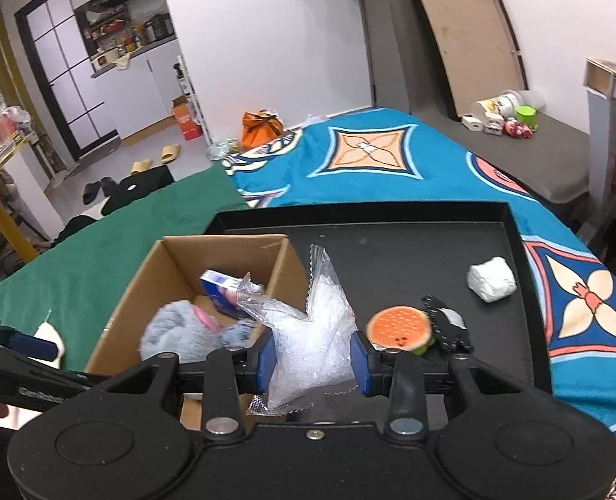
1. Can you tell if the spot at (83, 127) is more than 100 centimeters away from the camera? True or false?
True.
2. What distance is the spot at (156, 151) from the camera at?
202.8 centimeters.
3. How far are the spot at (410, 207) and the spot at (239, 20) from each other?
136.9 centimeters.
4. the depth at the spot at (410, 207)?
38.2 centimeters.
5. If you measured from the camera, would the spot at (167, 298) or the spot at (239, 20) be closer?
The spot at (167, 298).
6. Guess how far the spot at (540, 75) is from the lens.
62.1 centimeters.
7. Give me the direct distance from the spot at (83, 127) to the spot at (167, 298).
328.1 centimeters.
8. Find the depth of the spot at (255, 226).
46.0 centimeters.
